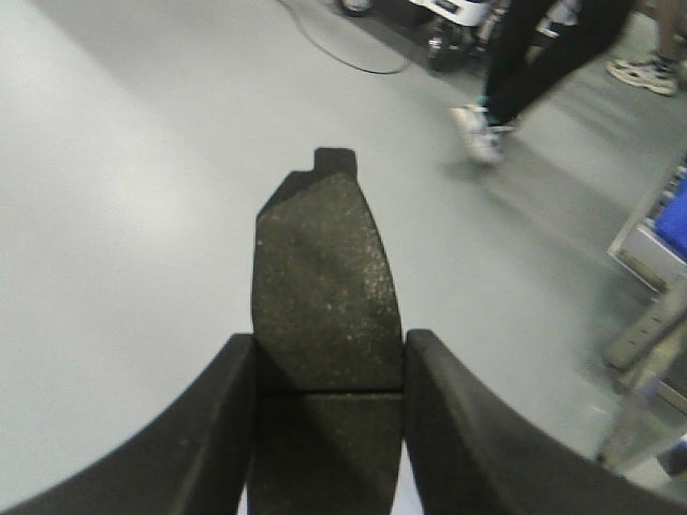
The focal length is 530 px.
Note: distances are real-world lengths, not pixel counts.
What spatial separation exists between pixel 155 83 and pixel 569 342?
4.972ft

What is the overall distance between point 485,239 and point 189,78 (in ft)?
3.738

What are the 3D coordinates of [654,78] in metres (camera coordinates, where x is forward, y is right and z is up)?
(2.493, 1.511, 0.732)

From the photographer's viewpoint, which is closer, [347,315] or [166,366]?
[347,315]

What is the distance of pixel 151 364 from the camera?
1156 mm

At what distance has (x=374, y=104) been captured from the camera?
1.953 metres

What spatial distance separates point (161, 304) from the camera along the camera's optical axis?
125.7cm

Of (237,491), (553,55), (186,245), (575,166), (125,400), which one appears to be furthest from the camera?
(575,166)

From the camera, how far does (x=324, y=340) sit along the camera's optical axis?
11.7cm

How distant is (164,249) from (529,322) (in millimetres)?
977

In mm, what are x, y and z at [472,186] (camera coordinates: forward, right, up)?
(1744, 467, 161)

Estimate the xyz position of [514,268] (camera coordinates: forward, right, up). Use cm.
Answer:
(153.6, 53.1, -9.8)

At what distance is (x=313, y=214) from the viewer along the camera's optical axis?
0.392 feet

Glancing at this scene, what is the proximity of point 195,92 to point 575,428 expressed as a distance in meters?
1.502

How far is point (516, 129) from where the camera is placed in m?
2.001

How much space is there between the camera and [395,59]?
2.181 metres

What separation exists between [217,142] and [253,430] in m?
1.620

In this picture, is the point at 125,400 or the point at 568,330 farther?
the point at 568,330

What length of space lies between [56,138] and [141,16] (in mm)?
765

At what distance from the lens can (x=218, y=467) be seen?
8.3cm

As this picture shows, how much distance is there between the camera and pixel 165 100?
69.08 inches

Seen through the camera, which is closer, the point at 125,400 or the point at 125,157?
the point at 125,400

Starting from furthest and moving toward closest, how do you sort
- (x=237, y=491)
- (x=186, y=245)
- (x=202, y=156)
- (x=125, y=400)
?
1. (x=202, y=156)
2. (x=186, y=245)
3. (x=125, y=400)
4. (x=237, y=491)
